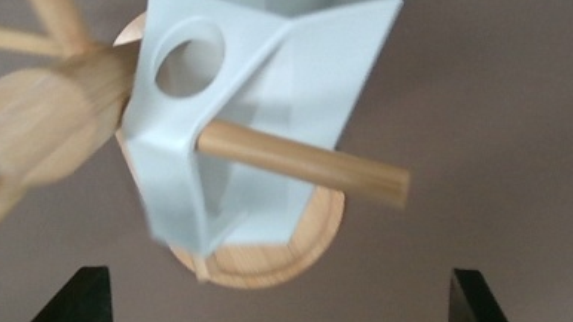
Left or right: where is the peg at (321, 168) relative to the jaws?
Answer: right
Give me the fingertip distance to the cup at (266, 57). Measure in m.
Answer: 0.071m
